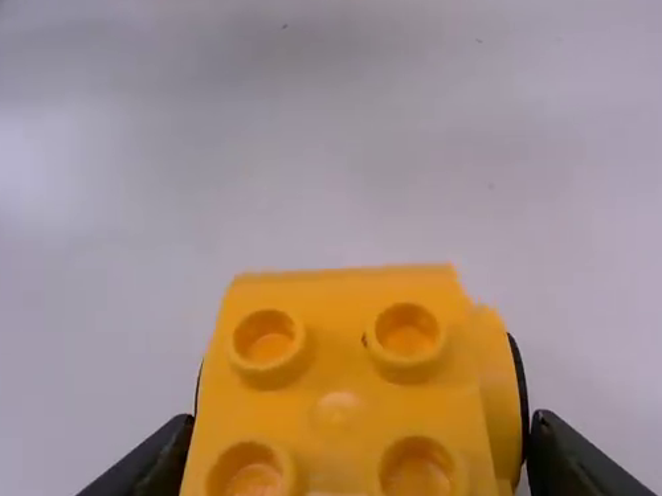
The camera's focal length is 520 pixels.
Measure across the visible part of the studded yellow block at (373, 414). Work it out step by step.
True size ≈ 4.9 cm
Edge pixels: (197, 415), (519, 414)
Size in the image = √((519 − 197)² + (415 − 414)²) = 322 px
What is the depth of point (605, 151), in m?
0.174
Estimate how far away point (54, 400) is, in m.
0.129
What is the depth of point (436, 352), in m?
0.074
